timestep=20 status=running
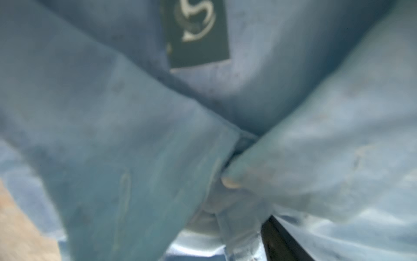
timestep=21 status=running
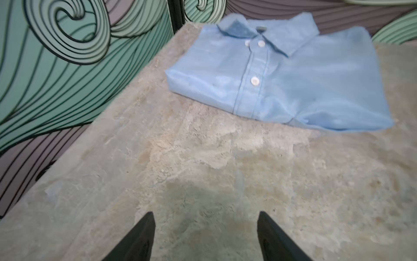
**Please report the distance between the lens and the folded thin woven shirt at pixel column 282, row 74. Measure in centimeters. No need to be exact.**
around 19 centimeters

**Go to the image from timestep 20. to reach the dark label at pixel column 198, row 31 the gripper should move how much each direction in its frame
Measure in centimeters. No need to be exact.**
0 centimeters to the left, 10 centimeters up, 1 centimeter forward

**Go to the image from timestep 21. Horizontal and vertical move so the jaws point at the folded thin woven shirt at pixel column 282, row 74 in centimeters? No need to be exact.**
10 centimeters to the right, 7 centimeters up

